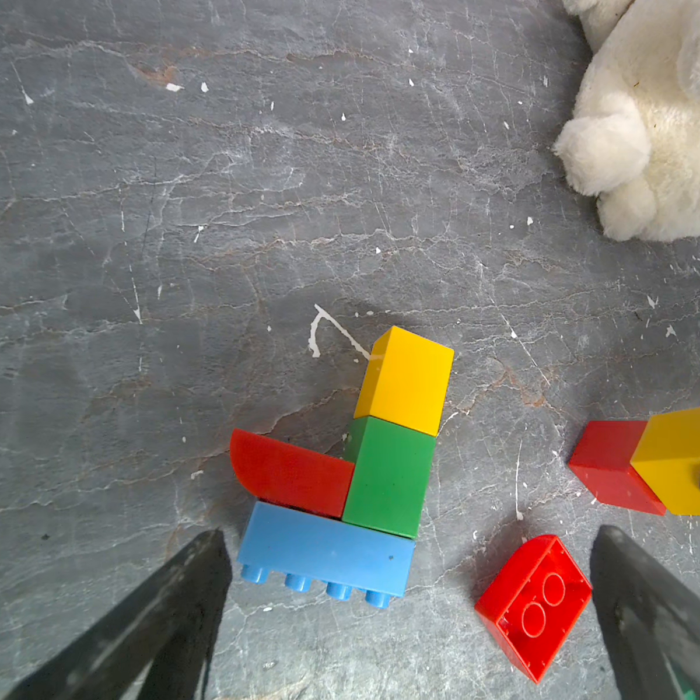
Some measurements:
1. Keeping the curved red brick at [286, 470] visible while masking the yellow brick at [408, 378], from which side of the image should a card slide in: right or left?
Right
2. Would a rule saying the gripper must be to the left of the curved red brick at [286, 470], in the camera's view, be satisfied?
No
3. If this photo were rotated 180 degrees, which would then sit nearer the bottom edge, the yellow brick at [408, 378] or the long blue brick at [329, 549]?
The yellow brick
